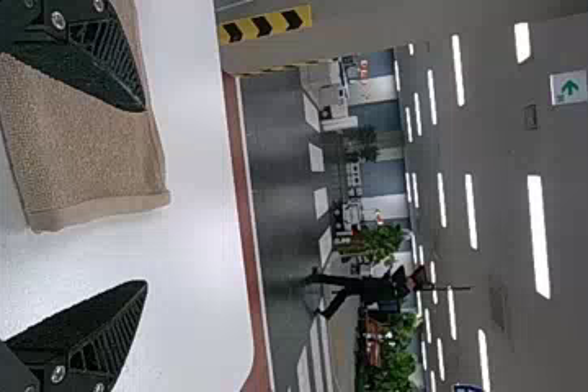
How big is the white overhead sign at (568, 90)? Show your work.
Physical size ~ 22.5 cm
Opposite edges: (567, 73), (570, 104)
Size in pixels = sqrt((570 - 567)**2 + (104 - 73)**2) = 31 px
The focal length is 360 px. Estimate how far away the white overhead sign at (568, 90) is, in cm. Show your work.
Distance from the camera = focal length * physical size / size in pixels = 360 * 22.5 / 31 = 261.3 cm
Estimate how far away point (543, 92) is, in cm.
326.9
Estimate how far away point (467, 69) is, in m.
5.44
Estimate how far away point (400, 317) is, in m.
10.88
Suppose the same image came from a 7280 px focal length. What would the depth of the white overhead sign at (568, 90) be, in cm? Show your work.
Distance from the camera = focal length * physical size / size in pixels = 7280 * 22.5 / 31 = 5283.9 cm
